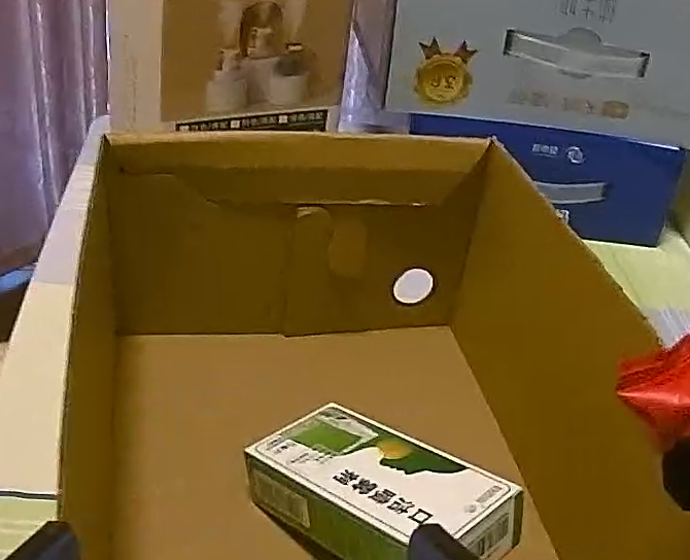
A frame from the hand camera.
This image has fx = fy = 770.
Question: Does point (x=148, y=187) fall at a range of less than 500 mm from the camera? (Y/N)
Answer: Y

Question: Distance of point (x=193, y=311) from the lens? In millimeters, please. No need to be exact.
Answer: 437 mm

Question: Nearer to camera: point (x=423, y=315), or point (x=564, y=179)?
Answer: point (x=423, y=315)

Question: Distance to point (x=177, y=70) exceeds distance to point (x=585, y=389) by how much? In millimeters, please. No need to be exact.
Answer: 130 mm

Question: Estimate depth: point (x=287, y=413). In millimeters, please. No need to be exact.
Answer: 406 mm

